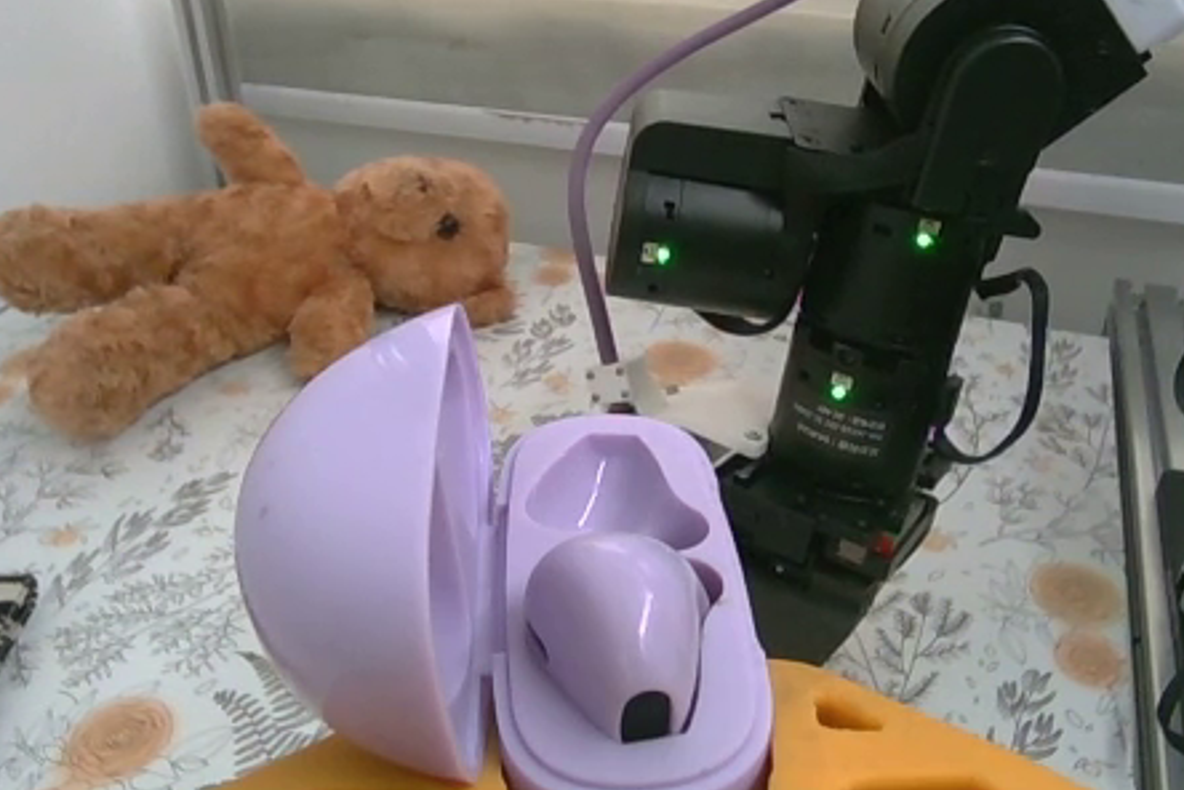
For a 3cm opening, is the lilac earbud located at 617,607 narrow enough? Yep
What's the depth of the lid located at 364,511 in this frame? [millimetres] I'd estimate 71mm.
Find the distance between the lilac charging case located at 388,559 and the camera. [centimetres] I'd estimate 6.9cm.
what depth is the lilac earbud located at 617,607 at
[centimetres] I'd say 7.4cm.
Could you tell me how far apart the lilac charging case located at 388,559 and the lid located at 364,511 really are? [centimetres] approx 0.4cm
